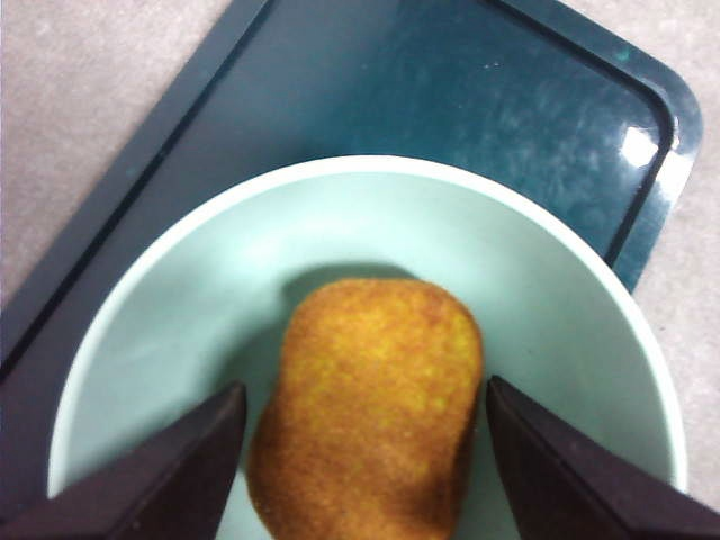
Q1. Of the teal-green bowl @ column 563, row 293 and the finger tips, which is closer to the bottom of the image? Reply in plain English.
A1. The finger tips are nearer the bottom of the image than the teal-green bowl @ column 563, row 293.

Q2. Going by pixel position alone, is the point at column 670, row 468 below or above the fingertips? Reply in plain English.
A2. In the photo, the point at column 670, row 468 is below the fingertips.

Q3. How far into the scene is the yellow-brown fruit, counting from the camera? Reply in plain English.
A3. I'd estimate 11.2cm.

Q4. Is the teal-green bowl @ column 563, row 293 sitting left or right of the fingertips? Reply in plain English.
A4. Confirmed: right.

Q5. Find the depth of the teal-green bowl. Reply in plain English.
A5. It's roughly 12.0cm from the lens.

